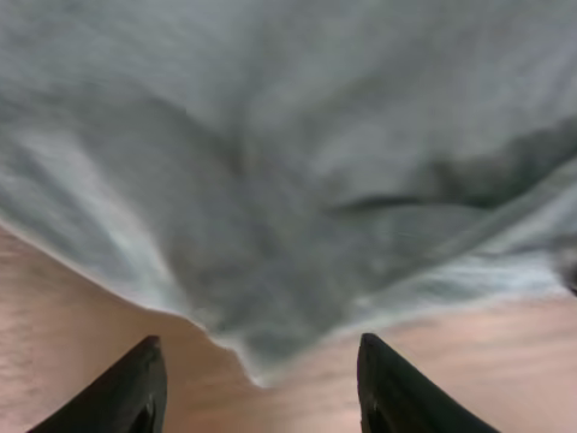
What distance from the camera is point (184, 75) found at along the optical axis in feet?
0.280

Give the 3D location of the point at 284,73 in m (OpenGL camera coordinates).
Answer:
(-0.001, 0.033, -0.091)

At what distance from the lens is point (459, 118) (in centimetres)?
10.9

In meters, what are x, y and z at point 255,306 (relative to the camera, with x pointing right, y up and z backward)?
(-0.010, -0.026, -0.113)

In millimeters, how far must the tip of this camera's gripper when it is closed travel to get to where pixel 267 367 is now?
32

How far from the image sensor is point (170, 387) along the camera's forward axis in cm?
12.0

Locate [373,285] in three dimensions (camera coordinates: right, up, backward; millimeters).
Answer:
(26, -21, -122)

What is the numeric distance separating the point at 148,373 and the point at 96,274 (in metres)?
0.032

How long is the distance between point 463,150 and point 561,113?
3.2 centimetres

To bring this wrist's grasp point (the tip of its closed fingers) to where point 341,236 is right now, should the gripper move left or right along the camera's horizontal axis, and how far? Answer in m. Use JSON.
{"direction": "right", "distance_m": 0.022}

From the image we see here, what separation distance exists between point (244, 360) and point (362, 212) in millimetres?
58

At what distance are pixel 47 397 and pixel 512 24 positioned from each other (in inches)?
6.44

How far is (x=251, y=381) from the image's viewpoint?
0.128 m

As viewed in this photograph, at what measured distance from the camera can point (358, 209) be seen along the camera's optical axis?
0.112 metres

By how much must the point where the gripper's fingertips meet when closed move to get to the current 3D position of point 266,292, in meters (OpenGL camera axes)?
(0.000, 0.012, -0.018)

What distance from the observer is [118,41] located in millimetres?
79

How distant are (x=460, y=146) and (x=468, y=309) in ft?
0.199

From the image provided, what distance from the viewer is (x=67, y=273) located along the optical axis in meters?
0.097

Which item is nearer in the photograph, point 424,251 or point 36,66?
point 36,66

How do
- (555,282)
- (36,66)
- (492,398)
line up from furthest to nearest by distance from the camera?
1. (492,398)
2. (555,282)
3. (36,66)

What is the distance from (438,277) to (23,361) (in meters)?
0.126

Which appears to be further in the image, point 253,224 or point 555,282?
point 555,282

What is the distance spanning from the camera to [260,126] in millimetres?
95

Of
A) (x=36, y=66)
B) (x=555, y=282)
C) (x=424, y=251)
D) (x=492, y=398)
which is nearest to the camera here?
(x=36, y=66)

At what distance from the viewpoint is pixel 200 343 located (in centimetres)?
11.6

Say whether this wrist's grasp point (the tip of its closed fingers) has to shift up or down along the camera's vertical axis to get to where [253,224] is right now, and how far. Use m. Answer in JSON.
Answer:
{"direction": "up", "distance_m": 0.032}
